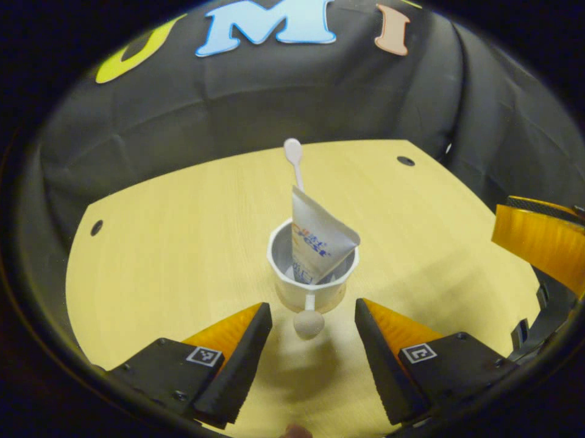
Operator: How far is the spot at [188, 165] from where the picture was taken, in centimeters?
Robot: 50 cm.
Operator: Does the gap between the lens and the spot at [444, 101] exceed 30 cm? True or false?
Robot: True
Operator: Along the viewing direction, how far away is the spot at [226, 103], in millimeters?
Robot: It's 390 mm away.
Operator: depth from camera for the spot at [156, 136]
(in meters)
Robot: 0.39 m from the camera.
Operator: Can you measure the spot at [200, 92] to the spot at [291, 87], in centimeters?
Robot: roughly 23 cm
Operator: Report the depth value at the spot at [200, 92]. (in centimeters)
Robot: It's roughly 34 cm from the lens.
